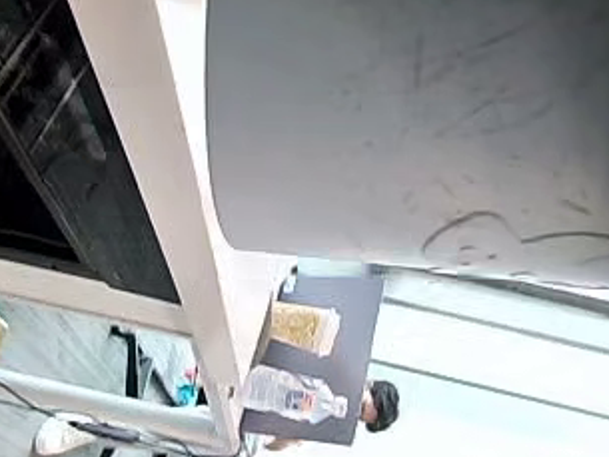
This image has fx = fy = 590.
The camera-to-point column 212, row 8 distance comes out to 6 cm.
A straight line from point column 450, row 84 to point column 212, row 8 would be 3 cm long.
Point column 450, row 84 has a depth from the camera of 6 cm.
